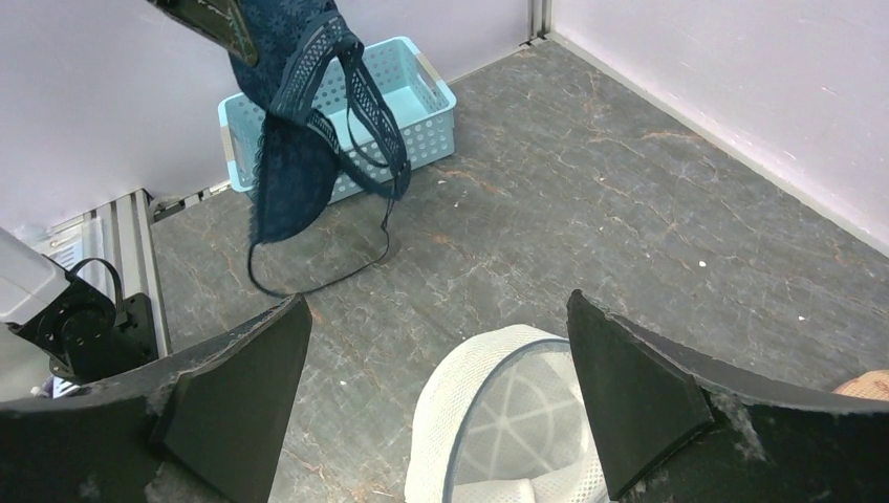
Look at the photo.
Gripper needs to go left or right to reach the fabric near (301, 31)? Reply in plain English.
Answer:
Aligning the TCP with the fabric near (301, 31) requires a shift to the left.
Give me the depth of the fabric near (301, 31). Reply in plain English.
Answer:
Seen from the camera, the fabric near (301, 31) lies at a depth of 0.346 m.
